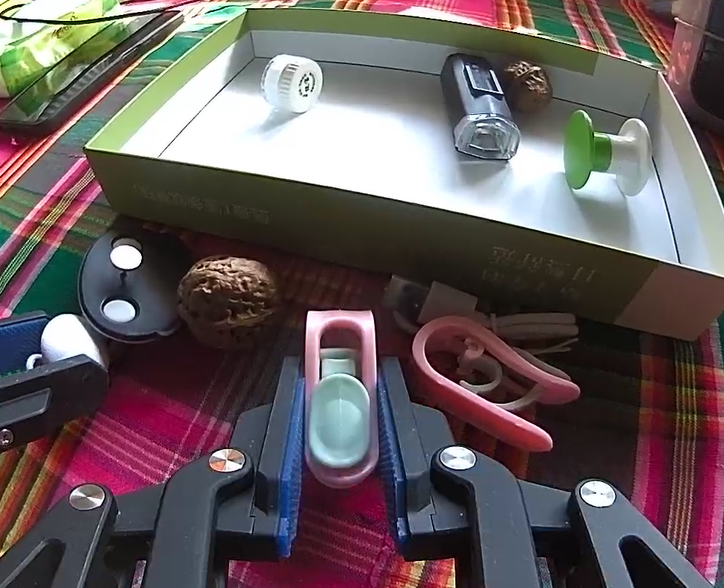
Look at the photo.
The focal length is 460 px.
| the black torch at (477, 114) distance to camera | 18 cm |
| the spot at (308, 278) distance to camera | 16 cm |
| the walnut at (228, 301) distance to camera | 12 cm |
